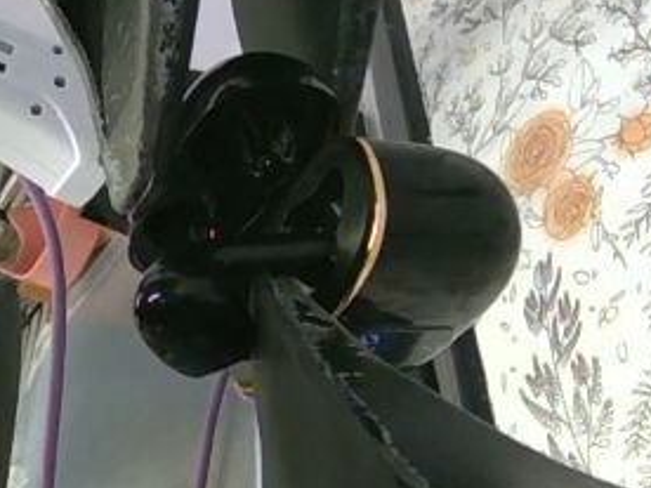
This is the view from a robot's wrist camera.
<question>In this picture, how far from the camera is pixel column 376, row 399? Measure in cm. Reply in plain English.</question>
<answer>It's 10 centimeters away.</answer>
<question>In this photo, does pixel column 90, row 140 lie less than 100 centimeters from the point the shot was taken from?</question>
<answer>Yes.</answer>
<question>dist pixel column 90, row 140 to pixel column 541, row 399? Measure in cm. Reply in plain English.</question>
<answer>My estimate is 22 centimeters.</answer>
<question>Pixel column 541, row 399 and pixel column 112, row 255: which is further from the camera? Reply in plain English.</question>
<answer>Pixel column 112, row 255 lies farther out.</answer>
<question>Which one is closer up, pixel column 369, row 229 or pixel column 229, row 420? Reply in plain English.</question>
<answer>Pixel column 369, row 229 sits closer.</answer>
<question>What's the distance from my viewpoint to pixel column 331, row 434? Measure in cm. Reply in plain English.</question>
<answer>Maybe 9 centimeters.</answer>
